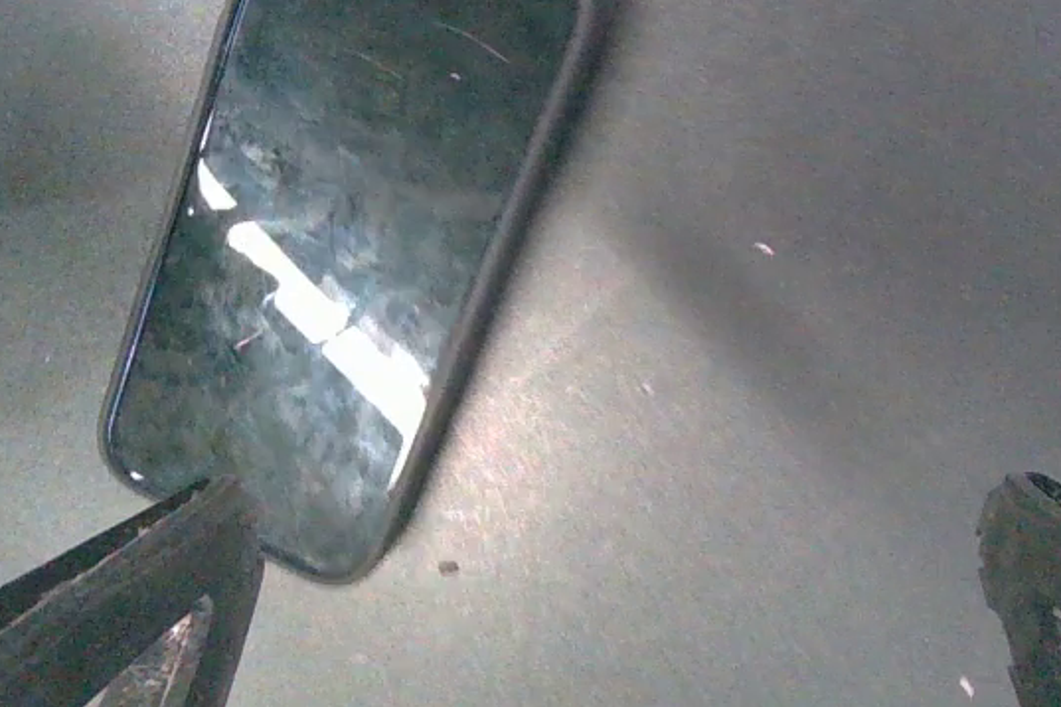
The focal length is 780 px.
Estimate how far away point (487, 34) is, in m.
0.16
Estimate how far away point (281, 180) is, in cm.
17.5
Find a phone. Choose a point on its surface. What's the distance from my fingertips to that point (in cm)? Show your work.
Where the fingertips would meet: pixel (619, 516), depth: about 9.6 cm
Phone: pixel (400, 56), depth: about 16.8 cm
Ahead = object depth - fingertip depth = 16.8 - 9.6 = 7.2 cm
Right of the fingertips: about -4.6 cm
Down from the fingertips: about -7.5 cm
Distance = sqrt(ahead^2 + right^2 + down^2) = sqrt(7.2^2 + (-4.6)^2 + (-7.5)^2) = 11.4 cm
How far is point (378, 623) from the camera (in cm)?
18.8
